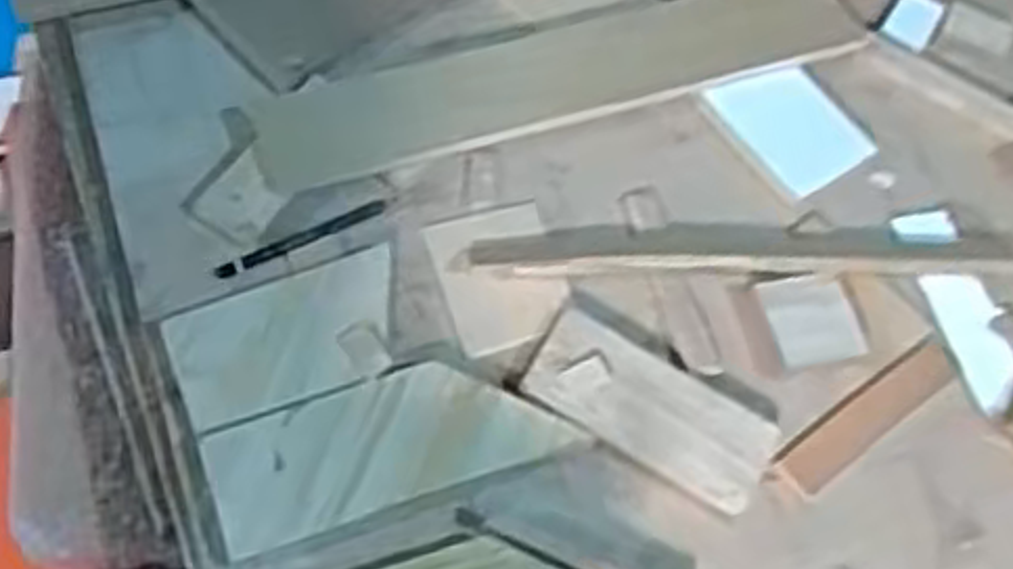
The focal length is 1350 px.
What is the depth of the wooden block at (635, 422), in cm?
70.5
